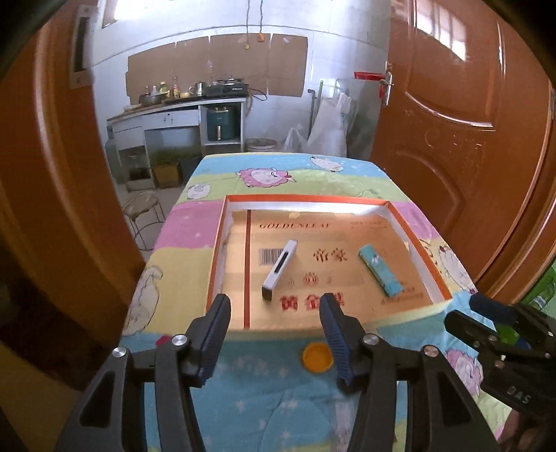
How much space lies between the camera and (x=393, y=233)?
0.326 metres

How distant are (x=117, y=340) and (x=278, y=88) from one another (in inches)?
83.27

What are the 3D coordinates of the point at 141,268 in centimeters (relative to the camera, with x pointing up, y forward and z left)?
(-3.4, 24.9, 18.5)

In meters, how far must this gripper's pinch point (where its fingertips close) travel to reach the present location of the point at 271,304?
0.106

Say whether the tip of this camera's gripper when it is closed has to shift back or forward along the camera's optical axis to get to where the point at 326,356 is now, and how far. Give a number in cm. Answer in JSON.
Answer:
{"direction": "forward", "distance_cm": 5.1}

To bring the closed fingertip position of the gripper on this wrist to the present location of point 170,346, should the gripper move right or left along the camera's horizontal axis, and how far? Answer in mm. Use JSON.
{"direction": "left", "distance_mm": 41}

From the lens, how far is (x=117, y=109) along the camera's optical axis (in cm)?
145.1

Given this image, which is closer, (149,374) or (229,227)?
(149,374)

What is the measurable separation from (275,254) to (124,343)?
220mm

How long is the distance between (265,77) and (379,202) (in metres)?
1.874

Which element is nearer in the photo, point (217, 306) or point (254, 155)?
point (217, 306)

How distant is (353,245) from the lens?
30.2cm

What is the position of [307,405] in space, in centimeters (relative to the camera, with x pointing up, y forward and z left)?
(-14.7, 15.2, -2.8)

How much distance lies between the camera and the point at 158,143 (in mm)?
1558

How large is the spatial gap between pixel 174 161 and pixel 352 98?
1.722 meters

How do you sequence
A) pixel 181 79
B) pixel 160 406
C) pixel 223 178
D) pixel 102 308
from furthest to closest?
pixel 181 79 > pixel 223 178 > pixel 102 308 > pixel 160 406

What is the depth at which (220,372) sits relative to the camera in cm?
17.0

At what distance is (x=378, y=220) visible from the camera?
35.4 centimetres

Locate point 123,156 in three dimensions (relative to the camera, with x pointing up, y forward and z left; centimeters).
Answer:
(78.5, 145.8, 138.4)

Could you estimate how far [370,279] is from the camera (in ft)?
0.851

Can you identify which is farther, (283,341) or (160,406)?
(283,341)

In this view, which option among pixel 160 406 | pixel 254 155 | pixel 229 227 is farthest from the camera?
pixel 254 155

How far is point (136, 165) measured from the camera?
1.557 meters

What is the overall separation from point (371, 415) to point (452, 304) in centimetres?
30.9

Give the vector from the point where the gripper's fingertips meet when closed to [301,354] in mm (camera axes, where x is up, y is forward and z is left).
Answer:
(-75, 60, -26)

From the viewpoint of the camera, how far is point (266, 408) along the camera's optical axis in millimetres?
149

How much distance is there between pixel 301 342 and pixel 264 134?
2007 millimetres
